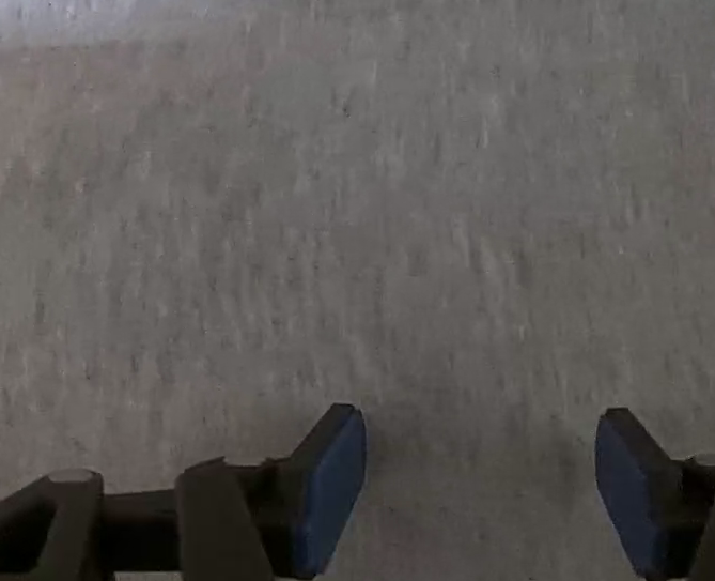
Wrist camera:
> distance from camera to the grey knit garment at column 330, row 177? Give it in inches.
7.8 inches.
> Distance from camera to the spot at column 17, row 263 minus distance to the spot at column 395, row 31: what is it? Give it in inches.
-1.7 inches.
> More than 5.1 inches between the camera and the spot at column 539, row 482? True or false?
True.
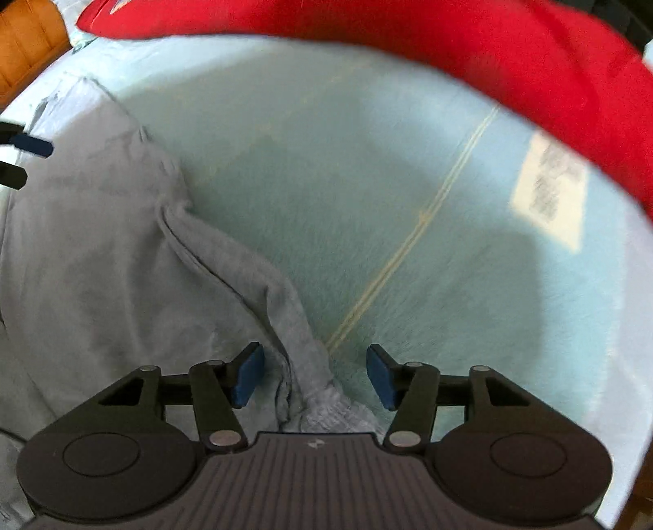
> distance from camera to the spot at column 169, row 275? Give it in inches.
7.0 inches.
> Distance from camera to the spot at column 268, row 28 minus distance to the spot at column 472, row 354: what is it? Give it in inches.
6.8 inches.
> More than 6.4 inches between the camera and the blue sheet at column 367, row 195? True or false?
True.
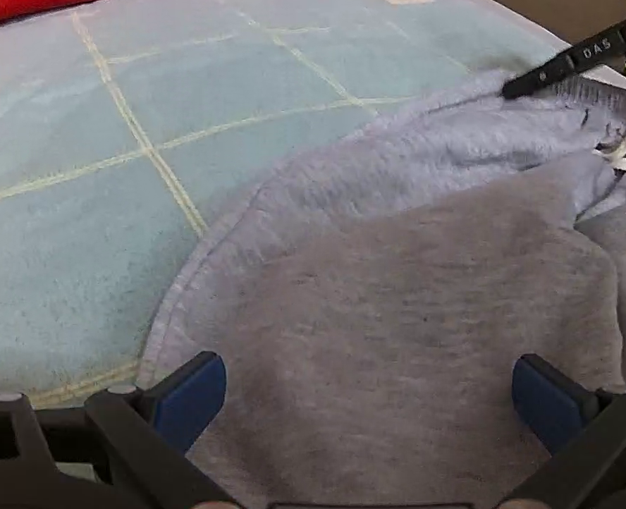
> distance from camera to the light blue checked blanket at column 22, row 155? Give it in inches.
11.4 inches.
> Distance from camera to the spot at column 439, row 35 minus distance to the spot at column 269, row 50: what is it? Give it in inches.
4.0 inches.
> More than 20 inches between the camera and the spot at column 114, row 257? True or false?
False.
